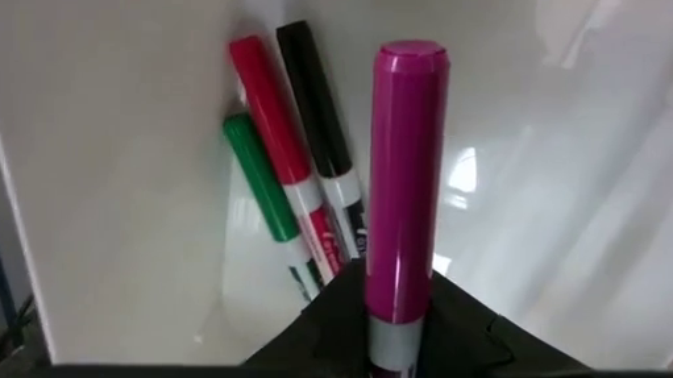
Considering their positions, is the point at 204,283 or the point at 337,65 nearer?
the point at 337,65

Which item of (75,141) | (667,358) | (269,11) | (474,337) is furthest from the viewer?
(667,358)

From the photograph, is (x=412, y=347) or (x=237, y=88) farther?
(x=237, y=88)

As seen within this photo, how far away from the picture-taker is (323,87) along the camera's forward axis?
0.424 feet

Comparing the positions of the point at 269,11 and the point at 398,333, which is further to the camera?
the point at 269,11

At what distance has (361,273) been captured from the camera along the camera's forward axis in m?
0.095

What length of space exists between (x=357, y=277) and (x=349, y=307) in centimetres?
1.6

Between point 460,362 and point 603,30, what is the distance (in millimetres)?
95

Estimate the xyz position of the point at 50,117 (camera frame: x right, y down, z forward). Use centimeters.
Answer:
(-5.1, -1.3, 7.8)

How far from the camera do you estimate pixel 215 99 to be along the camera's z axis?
129mm

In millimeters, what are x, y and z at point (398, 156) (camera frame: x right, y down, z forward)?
(9, -5, 64)

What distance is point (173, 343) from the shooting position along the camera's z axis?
159mm

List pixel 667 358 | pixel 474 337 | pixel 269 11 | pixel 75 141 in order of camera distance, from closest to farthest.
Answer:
pixel 474 337, pixel 75 141, pixel 269 11, pixel 667 358

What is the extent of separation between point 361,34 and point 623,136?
3.20 inches

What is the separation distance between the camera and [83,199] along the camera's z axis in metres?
0.094

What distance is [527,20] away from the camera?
0.369ft

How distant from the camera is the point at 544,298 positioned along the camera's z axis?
5.94 inches

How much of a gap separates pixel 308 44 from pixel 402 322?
0.274 feet

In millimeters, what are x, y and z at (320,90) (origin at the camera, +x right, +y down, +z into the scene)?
(-5, -29, 129)

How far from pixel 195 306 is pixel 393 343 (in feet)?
0.368

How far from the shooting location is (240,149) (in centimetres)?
13.9

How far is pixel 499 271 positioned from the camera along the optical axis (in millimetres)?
151
